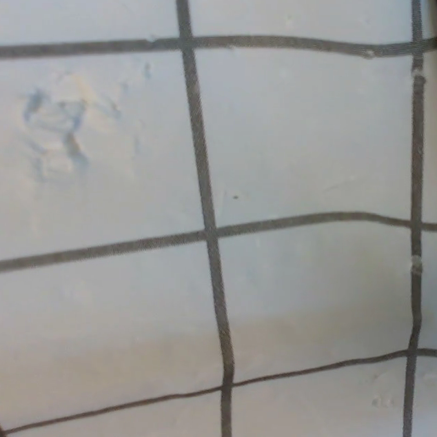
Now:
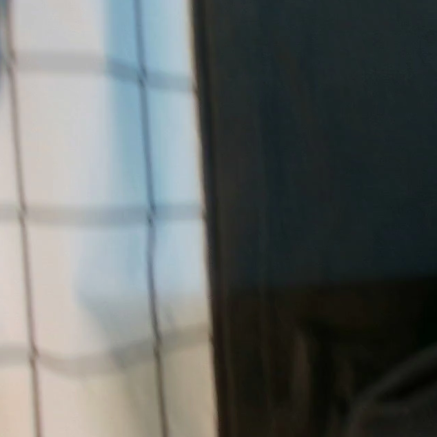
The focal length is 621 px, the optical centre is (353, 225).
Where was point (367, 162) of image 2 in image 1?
out of view
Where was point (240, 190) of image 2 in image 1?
out of view
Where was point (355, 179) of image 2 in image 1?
out of view
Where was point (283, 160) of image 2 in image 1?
out of view
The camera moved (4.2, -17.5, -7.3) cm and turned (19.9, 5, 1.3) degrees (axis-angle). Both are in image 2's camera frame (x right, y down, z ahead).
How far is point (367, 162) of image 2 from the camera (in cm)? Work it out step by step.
Same point in image 1: out of view, so can't triangulate
Depth by eye ≈ 24.5 cm
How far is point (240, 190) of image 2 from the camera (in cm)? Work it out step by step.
Same point in image 1: out of view, so can't triangulate
Depth by eye ≈ 21.8 cm
